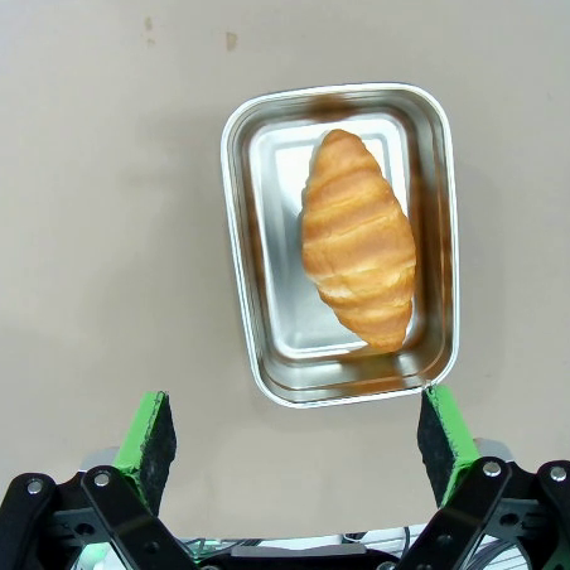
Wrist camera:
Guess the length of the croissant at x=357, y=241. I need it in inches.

5.0 inches.

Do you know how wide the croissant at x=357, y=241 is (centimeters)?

6.8 centimeters.

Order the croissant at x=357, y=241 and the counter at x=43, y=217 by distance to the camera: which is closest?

The croissant.

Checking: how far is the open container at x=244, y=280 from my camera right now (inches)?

10.3 inches.

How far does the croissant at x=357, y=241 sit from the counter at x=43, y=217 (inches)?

8.7 inches.

